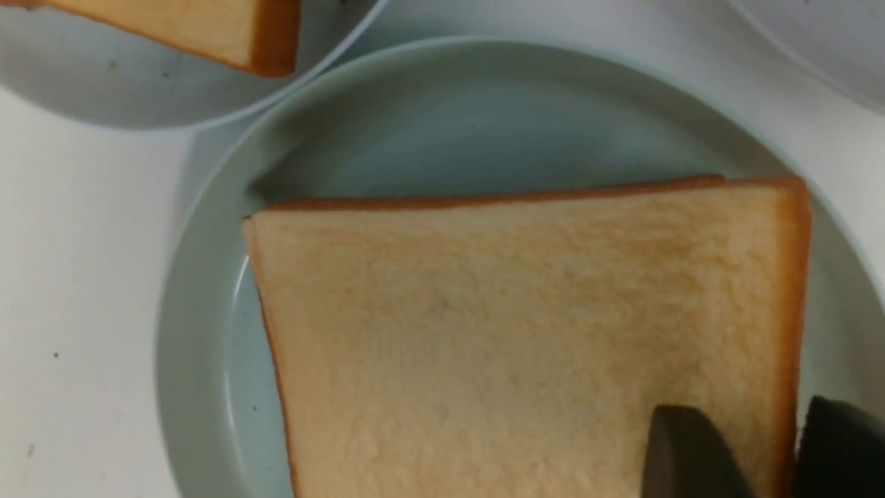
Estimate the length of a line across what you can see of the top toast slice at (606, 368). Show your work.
True span ≈ 10.4 cm
Edge pixels: (278, 387), (799, 357)
Span in the image = √((799 − 278)² + (387 − 357)²) = 522 px
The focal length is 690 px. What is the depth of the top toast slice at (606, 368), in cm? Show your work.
Distance from the camera = focal length × true span ÷ span in the image = 690 × 10.4 ÷ 522 = 13.7 cm
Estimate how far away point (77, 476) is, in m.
0.24
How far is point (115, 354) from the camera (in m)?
0.23
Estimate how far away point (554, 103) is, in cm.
16.3
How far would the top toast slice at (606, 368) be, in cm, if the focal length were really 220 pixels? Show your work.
Distance from the camera = focal length × true span ÷ span in the image = 220 × 10.4 ÷ 522 = 4.4 cm
